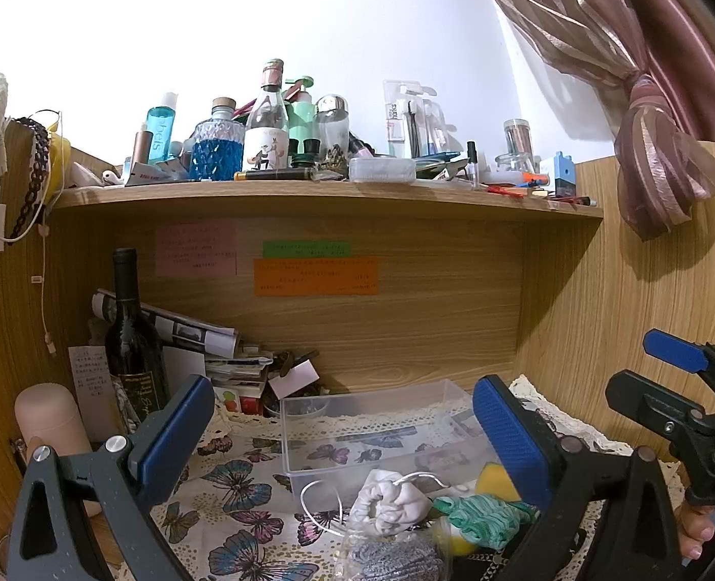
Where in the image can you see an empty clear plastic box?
[369, 433]

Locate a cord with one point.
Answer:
(303, 502)

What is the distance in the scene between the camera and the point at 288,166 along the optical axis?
0.34m

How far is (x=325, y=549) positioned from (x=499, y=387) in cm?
25.6

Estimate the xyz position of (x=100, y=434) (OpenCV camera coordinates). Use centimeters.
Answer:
(-34.9, 20.0, 28.5)

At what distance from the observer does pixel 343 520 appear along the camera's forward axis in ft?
0.83

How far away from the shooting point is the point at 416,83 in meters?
0.45

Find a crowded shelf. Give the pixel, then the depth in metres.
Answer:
(324, 194), 0.288 metres

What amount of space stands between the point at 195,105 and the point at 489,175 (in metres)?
0.51

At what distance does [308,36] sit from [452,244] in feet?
1.65

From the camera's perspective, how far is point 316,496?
0.26 meters

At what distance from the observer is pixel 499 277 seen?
0.59 metres

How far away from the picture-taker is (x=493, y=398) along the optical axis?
9.6 cm

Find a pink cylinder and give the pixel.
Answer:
(52, 423)

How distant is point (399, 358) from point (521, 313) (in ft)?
0.93

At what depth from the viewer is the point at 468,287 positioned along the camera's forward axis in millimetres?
576

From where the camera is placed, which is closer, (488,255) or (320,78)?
(320,78)

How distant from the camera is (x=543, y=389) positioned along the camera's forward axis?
0.52 metres

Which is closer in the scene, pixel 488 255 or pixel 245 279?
pixel 245 279

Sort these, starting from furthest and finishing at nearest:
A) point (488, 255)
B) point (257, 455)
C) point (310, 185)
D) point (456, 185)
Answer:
point (488, 255), point (257, 455), point (456, 185), point (310, 185)

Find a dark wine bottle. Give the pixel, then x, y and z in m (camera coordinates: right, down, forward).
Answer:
(133,337), at (-0.238, 0.050, 0.269)

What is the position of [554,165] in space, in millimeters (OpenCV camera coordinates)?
(331, -207, 418)

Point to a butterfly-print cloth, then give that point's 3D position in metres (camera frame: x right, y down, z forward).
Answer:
[242,535], at (-0.107, 0.236, 0.217)
